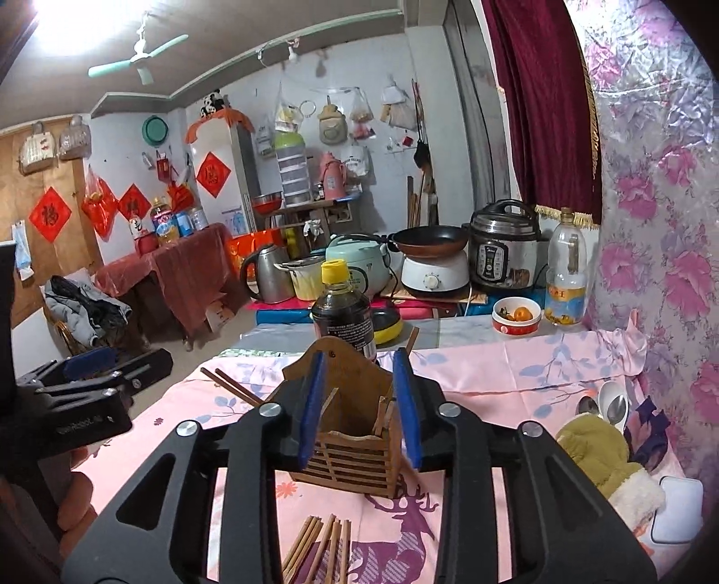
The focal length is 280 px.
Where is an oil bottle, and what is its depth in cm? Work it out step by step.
Pixel: (340, 313)
Endpoints: (312, 316), (370, 308)
Size in pixels = √((370 − 312)² + (316 − 308)²) = 59 px
Real size ≈ 7.2 cm
Distance = focal length × real size ÷ size in pixels = 280 × 7.2 ÷ 59 = 34.2 cm
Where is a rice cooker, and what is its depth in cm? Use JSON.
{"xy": [503, 236], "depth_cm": 74.3}
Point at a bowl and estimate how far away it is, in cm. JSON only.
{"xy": [508, 327], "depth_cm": 53.4}
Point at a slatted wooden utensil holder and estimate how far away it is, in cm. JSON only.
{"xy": [350, 459], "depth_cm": 26.0}
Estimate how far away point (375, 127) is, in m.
2.063
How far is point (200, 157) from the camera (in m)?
2.086
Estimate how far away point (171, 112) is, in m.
2.125
